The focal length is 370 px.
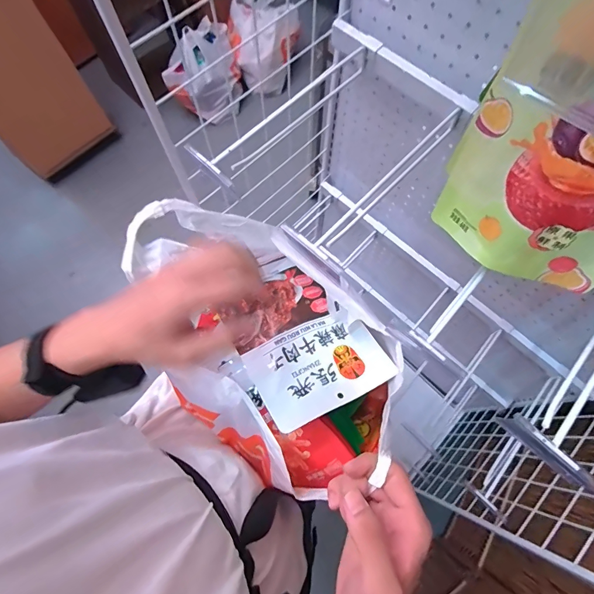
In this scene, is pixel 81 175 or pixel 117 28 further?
pixel 81 175

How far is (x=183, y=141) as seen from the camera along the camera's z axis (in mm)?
464

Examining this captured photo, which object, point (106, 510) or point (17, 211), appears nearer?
point (106, 510)

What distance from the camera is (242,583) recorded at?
31.3 cm

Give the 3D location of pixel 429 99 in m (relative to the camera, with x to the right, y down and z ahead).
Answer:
(0.187, -0.279, 0.521)

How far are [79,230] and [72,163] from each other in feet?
1.053

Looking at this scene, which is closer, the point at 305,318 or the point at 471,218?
the point at 471,218

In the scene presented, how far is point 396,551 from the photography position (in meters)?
0.253

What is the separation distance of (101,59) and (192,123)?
2.118 meters

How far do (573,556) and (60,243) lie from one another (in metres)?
2.184

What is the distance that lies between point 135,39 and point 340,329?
1.272ft

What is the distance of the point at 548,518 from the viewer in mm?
571

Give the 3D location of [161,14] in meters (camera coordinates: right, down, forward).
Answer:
(-0.122, -0.254, 0.332)

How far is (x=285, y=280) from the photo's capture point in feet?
1.768

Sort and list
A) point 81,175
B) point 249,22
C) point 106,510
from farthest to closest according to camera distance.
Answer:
point 81,175 → point 249,22 → point 106,510

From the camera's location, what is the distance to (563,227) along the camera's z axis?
0.284 metres

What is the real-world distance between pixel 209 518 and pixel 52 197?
2096 mm

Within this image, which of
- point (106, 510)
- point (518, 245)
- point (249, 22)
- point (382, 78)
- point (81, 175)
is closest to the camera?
point (106, 510)

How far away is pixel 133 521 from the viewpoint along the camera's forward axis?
0.271m

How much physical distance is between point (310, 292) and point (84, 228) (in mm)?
1756

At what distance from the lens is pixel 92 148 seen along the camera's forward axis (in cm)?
168.0

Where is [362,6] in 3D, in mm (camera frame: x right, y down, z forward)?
(86, -384, 488)

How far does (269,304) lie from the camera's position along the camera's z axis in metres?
0.510
